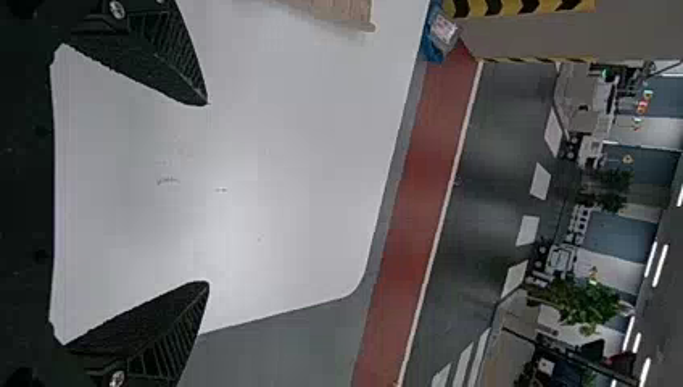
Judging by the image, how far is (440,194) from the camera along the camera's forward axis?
281.7 cm

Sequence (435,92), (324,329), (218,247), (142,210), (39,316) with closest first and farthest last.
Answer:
(39,316)
(142,210)
(218,247)
(324,329)
(435,92)

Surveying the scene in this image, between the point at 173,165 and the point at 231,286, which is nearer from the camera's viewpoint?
the point at 173,165

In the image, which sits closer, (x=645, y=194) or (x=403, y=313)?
(x=403, y=313)

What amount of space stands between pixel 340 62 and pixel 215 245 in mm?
233

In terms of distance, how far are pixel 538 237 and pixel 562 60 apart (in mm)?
6460

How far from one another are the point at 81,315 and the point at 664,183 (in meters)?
13.726

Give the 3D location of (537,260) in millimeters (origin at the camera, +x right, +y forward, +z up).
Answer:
(4626, 8448, -1662)

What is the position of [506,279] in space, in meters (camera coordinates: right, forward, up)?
(2.744, 5.980, -1.507)

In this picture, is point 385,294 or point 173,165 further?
point 385,294

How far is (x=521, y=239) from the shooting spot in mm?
6175

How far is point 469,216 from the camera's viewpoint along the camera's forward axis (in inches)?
140.22

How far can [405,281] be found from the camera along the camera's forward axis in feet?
8.657

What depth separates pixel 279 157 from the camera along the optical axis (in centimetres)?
34.8

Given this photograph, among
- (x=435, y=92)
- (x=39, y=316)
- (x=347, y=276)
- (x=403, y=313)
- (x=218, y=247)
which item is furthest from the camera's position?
(x=403, y=313)

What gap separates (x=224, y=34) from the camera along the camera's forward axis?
0.905 feet

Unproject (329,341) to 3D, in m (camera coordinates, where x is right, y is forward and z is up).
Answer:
(-0.099, 1.995, -0.852)

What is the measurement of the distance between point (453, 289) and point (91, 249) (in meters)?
3.796

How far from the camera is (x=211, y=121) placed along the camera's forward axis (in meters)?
0.285

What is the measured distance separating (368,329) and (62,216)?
92.15 inches

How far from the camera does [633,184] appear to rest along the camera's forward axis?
10.668 m

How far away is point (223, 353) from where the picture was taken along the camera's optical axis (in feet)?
4.577

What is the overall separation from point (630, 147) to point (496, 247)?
335.09 inches
